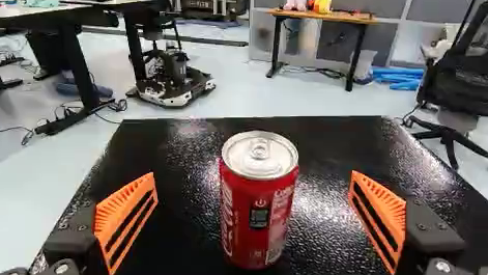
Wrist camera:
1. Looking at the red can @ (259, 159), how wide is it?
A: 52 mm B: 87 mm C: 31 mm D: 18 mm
A
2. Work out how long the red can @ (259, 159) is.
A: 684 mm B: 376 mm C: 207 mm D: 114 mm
D
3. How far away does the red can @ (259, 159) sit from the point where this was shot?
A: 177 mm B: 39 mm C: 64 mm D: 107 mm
A
